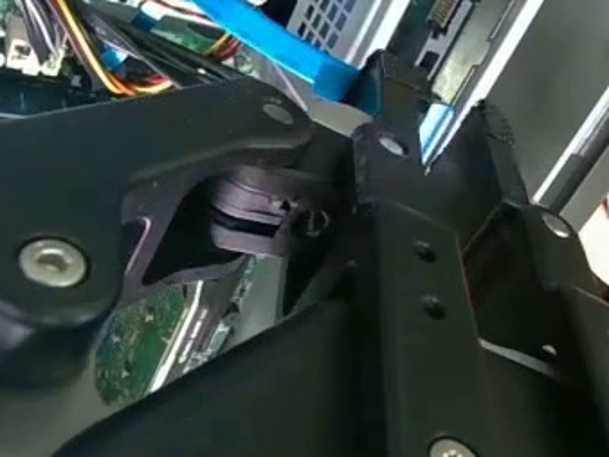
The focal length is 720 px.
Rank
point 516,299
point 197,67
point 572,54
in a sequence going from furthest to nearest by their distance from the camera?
1. point 197,67
2. point 572,54
3. point 516,299

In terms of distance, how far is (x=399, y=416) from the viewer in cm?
6.6

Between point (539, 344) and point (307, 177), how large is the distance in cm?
4.3

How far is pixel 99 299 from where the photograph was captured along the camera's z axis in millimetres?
70

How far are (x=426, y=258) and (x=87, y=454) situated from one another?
0.153 feet

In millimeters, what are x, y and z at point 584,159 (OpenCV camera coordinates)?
(96, -23, 235)

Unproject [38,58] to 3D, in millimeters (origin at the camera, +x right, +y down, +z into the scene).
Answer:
(-95, -61, 262)

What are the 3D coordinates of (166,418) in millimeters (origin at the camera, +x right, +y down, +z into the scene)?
(-12, 17, 66)

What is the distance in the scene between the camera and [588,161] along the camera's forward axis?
0.234 metres

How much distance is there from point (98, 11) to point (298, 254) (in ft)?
0.577

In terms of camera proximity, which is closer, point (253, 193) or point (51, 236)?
point (51, 236)

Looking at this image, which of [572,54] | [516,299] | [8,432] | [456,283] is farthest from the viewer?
[572,54]

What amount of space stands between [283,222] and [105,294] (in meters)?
0.045

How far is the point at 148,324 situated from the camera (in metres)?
0.368

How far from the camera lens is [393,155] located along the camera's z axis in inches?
4.56

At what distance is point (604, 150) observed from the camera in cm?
22.9

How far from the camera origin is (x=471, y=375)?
0.243 ft

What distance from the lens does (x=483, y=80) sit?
21.4cm

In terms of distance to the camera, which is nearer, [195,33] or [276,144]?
[276,144]

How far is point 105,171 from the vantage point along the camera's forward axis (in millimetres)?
84

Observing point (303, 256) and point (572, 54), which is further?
point (572, 54)
